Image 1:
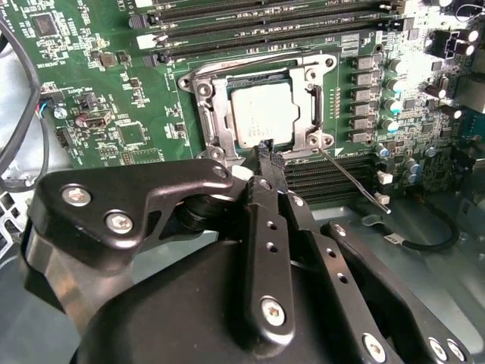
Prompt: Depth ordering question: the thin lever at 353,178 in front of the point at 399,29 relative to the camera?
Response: no

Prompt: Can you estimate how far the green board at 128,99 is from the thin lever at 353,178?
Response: approximately 6.7 inches

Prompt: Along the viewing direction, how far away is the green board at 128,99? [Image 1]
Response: approximately 7.8 inches

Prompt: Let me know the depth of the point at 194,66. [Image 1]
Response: approximately 7.5 inches

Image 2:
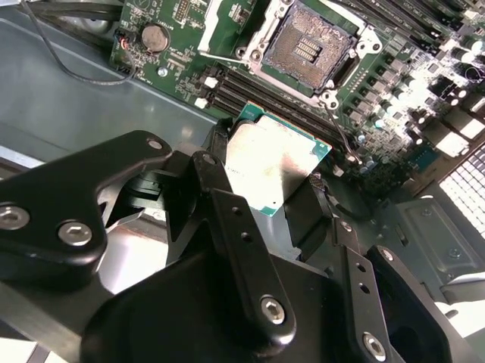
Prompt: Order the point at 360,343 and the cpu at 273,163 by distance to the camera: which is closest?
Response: the point at 360,343

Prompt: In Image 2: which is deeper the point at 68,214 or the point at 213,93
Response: the point at 213,93

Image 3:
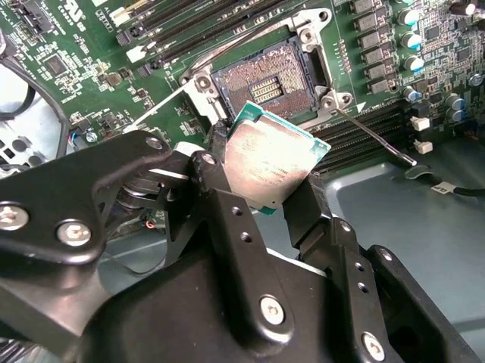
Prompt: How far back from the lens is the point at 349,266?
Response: approximately 3.6 inches

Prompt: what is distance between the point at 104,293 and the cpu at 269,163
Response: approximately 3.7 inches

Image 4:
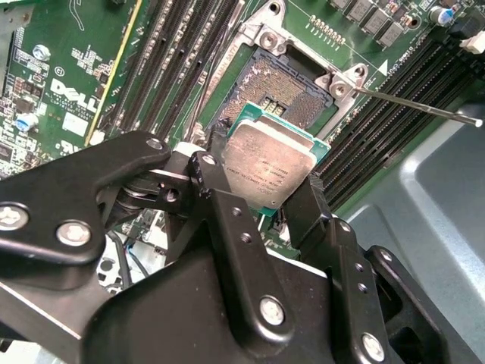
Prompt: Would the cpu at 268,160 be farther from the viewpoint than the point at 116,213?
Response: yes

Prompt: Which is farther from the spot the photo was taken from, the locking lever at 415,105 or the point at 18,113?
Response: the point at 18,113

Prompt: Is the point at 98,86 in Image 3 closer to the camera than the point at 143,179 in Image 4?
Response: no

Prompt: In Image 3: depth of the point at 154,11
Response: approximately 6.8 inches

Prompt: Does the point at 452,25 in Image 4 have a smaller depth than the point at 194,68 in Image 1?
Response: yes

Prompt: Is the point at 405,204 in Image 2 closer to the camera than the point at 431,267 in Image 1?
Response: no

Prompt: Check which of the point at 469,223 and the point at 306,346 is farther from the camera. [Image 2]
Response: the point at 469,223

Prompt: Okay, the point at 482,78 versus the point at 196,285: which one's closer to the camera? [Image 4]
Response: the point at 196,285

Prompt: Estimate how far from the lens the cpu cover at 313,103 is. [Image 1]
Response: approximately 7.9 inches

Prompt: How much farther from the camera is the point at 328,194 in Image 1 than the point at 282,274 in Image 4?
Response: 6.5 inches

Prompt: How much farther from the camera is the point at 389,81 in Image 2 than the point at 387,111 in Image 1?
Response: 1.4 inches

